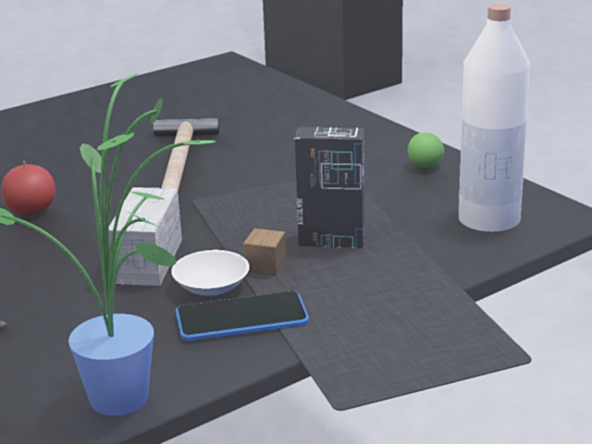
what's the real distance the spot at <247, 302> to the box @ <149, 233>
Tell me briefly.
Close to 0.5 ft.
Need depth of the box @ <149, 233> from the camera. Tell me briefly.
About 4.8 ft from the camera.
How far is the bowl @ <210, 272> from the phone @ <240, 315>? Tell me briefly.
Straight line: 0.4 ft.
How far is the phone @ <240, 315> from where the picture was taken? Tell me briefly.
4.6 ft or so.
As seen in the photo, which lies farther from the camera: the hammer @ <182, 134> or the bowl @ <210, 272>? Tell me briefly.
The hammer is farther.
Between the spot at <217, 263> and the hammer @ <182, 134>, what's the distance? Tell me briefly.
approx 1.4 ft
